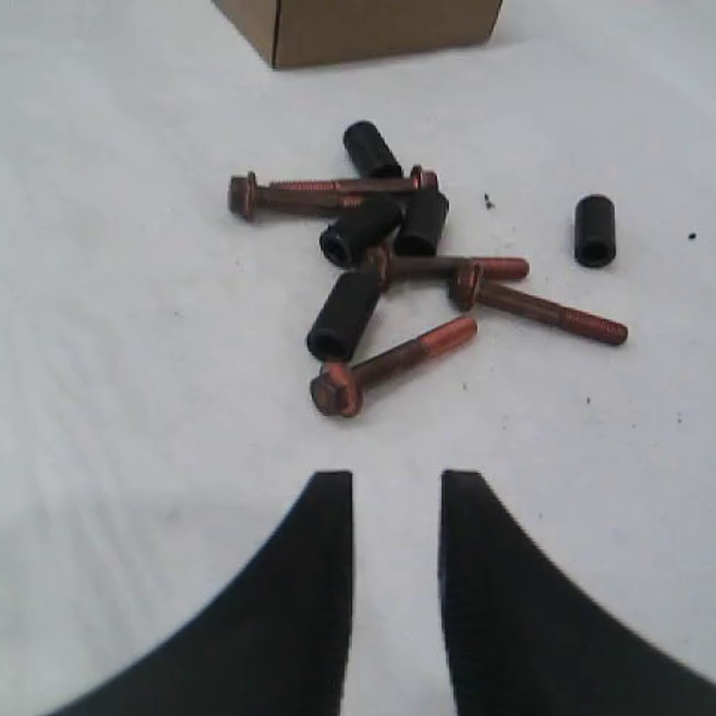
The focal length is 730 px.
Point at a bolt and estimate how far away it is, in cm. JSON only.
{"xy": [470, 290], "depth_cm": 28.4}
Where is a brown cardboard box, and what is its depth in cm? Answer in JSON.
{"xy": [294, 33], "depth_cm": 37.2}
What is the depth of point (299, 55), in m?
0.383
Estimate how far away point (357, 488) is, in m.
0.229
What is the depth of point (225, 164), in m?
0.324
